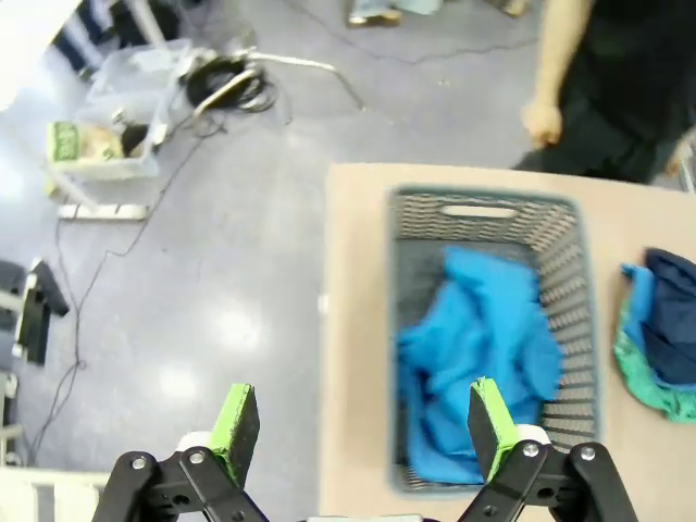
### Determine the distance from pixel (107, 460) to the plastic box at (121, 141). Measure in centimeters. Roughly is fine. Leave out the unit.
138

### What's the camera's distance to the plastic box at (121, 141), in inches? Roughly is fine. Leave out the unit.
61

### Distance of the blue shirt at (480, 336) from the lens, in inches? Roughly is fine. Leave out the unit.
13

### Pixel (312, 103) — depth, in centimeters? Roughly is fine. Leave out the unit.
163

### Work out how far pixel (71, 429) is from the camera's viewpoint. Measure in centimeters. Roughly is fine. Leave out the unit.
123

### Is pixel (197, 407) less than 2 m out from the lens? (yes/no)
Yes

